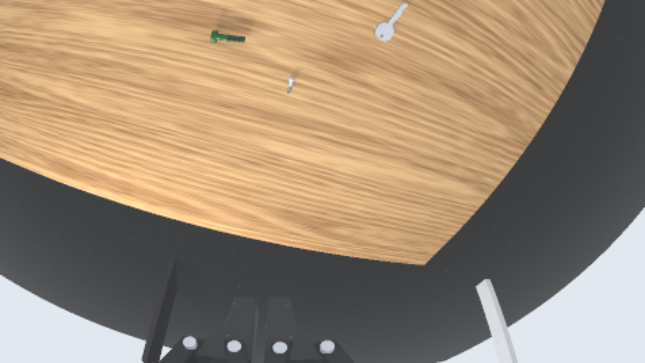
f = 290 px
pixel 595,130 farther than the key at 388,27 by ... 35.7 in
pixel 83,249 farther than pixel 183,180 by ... 48.5 in
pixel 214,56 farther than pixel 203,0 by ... 1.9 in
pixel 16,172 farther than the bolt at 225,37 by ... 33.2 in
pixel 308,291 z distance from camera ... 79.0 in
